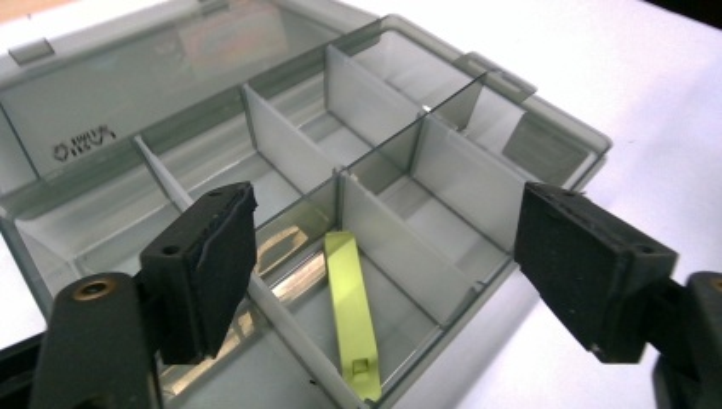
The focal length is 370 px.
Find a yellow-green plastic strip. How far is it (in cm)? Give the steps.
Pixel: (353, 312)
Opposite edges: (333, 319), (370, 314)
Apparent span = √((370 - 333)² + (319 - 314)²) = 37 px
Real span ≈ 1.4 cm
Distance = focal length × real span / apparent span = 370 × 1.4 / 37 = 14.0 cm
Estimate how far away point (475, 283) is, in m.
0.12
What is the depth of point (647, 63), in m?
0.27
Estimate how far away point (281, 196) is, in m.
0.18
